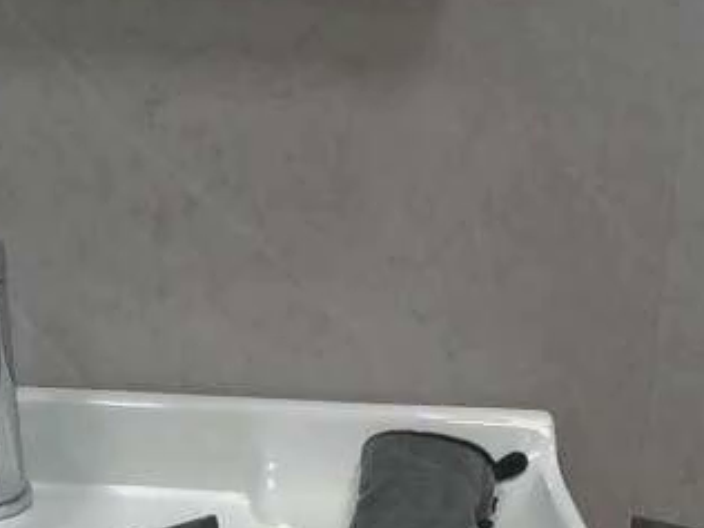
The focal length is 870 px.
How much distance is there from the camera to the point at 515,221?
65.4cm

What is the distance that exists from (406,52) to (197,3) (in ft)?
0.49

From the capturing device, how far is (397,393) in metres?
0.68

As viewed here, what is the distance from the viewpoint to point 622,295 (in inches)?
26.13

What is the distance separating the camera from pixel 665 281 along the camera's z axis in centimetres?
66.2

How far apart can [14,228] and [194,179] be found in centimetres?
14.0

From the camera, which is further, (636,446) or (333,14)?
(636,446)

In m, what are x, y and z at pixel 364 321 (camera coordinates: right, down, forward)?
(0.010, 0.045, 0.666)

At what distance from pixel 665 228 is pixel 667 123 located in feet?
0.26

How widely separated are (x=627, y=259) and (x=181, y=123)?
0.35 meters

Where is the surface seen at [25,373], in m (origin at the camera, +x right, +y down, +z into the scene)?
(-0.250, 0.085, 0.673)

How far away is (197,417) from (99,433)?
75 millimetres

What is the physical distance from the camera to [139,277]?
66.1 centimetres

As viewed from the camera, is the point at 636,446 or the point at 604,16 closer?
the point at 604,16

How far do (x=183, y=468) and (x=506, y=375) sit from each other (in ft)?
0.84

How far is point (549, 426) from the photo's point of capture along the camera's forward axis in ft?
2.11

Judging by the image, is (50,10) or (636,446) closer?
(50,10)

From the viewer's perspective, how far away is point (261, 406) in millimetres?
650

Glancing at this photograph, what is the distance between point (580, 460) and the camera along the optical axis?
2.248 feet

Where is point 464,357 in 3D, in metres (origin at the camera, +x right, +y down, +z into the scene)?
(0.088, 0.073, 0.671)

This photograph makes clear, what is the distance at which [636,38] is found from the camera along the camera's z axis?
632 mm
